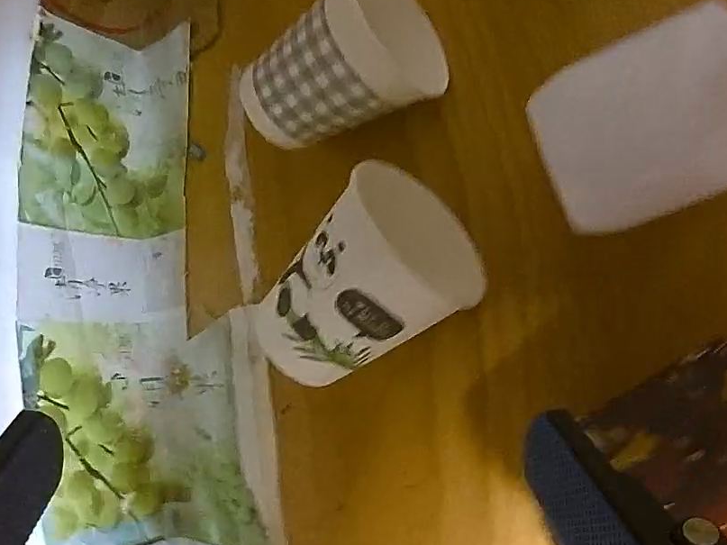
**After applying np.flipud to the image, which would appear higher, the white plastic cup at (376, 276) or the grey checked paper cup at (340, 61)?**
the white plastic cup

**If you crop this photo from the bottom edge upward, is the white plastic cup at (376, 276) the last of the two to be cut away, compared with the grey checked paper cup at (340, 61)?**
no

